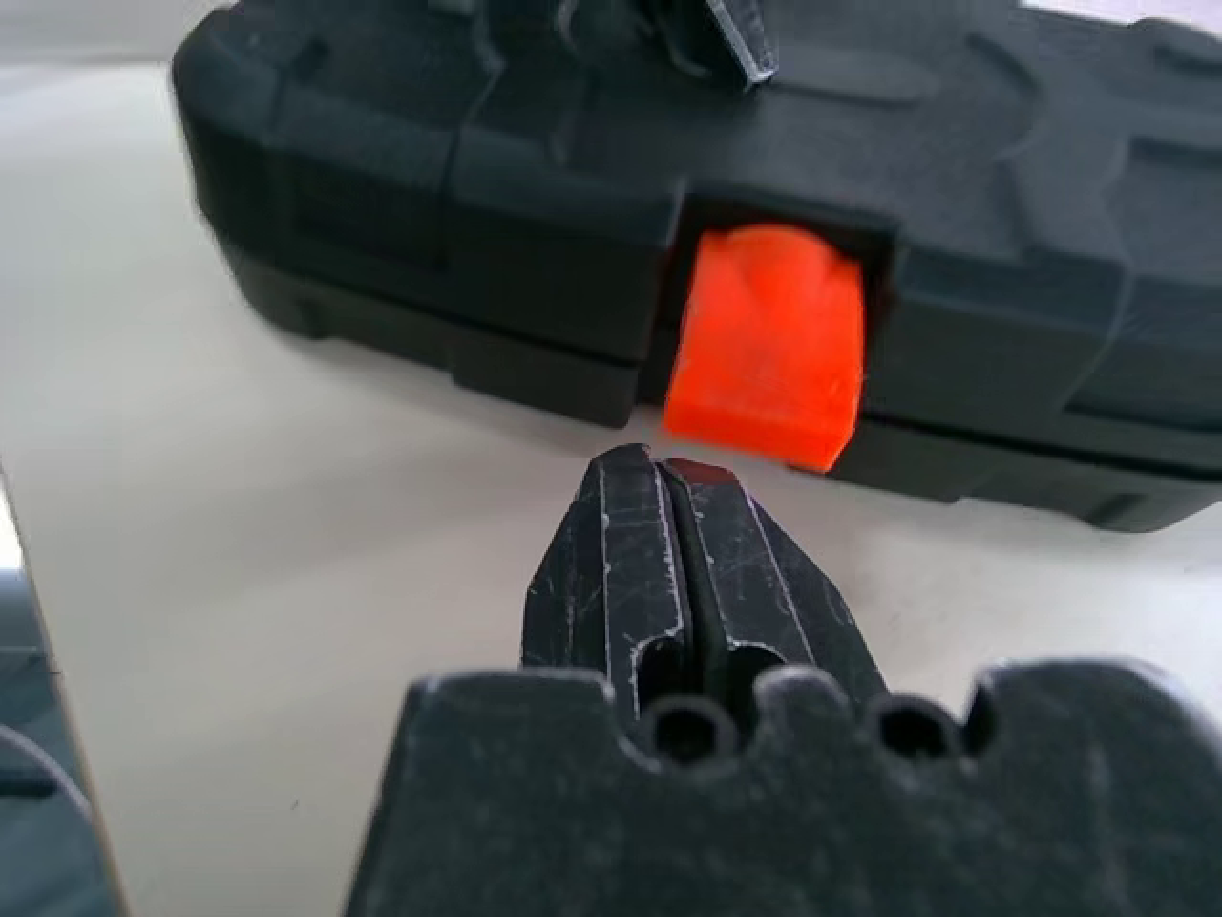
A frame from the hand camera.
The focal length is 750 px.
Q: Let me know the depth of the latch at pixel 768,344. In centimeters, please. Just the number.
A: 11.3
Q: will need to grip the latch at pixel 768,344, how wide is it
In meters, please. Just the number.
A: 0.028
